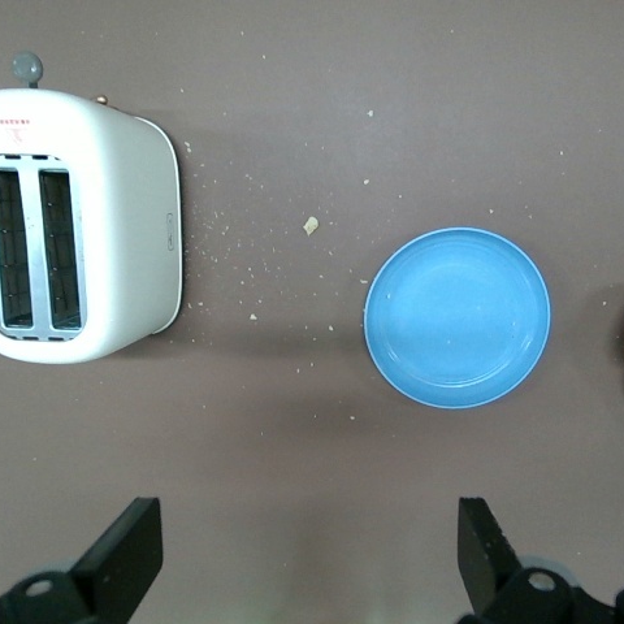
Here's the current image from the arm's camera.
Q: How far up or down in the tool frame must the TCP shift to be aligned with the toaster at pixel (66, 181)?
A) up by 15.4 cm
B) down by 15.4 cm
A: A
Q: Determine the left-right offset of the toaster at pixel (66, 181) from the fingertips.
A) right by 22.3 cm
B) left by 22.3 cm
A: B
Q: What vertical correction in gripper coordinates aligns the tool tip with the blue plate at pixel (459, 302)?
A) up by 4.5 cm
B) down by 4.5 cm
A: A
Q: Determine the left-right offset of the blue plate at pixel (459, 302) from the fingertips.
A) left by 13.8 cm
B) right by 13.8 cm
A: B
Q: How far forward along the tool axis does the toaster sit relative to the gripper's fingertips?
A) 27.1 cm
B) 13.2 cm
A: A
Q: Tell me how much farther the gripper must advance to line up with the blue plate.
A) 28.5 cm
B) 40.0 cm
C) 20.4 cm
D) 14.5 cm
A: B
